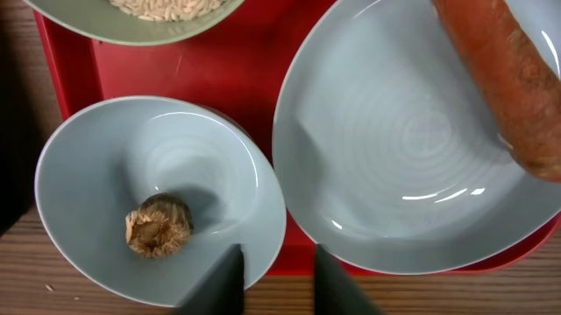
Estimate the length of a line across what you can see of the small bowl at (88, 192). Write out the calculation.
Real span ≈ 11.1 cm
Edges: (45, 227), (272, 169)
Span in pixels = √((272 - 45)² + (227 - 169)²) = 234 px
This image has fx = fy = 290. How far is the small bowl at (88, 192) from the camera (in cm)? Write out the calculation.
Distance from the camera = focal length · real span / span in pixels = 290 · 11.1 / 234 = 13.8 cm
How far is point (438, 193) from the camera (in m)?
0.18
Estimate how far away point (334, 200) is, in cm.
18.4
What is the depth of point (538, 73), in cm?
12.4
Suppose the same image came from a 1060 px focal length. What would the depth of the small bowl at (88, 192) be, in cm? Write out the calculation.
Distance from the camera = focal length · real span / span in pixels = 1060 · 11.1 / 234 = 50.3 cm
